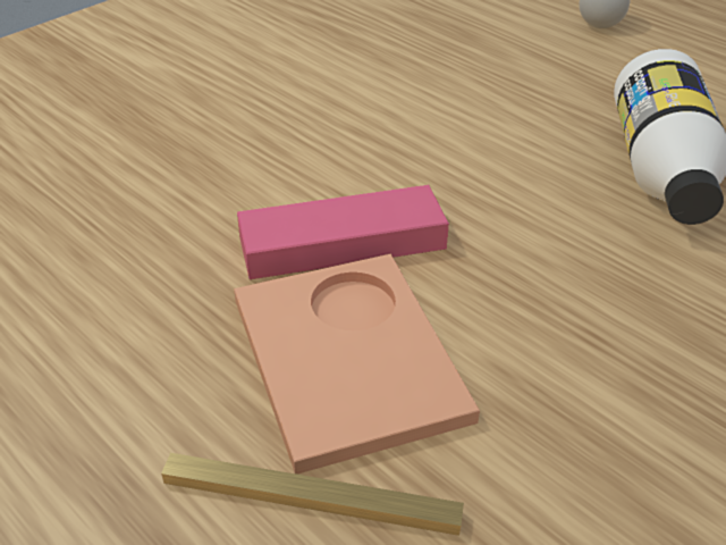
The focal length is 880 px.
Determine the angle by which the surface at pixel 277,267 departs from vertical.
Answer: approximately 0 deg
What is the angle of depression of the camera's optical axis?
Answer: approximately 42 deg
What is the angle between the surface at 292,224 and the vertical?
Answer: approximately 90 deg
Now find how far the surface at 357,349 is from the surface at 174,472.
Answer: approximately 0.108 meters
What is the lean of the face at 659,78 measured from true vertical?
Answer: approximately 68 deg
